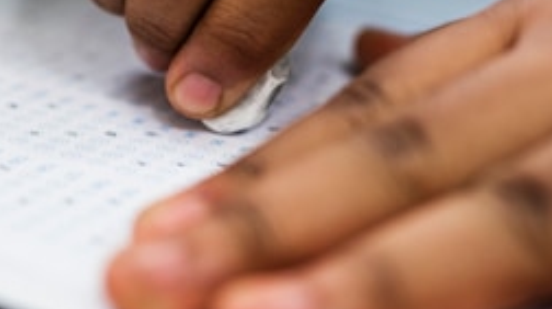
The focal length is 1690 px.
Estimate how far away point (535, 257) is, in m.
0.209
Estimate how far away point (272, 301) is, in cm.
20.3
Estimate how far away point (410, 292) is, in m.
0.206
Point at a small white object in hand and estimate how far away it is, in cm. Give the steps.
Location: (253, 104)
Endpoints: (215, 132), (288, 69)
Span in the image = sqrt((288 - 215)^2 + (132 - 69)^2) = 96 px
Physical span ≈ 1.6 cm
Distance = focal length * physical span / span in the image = 1690 * 1.6 / 96 = 28.2 cm
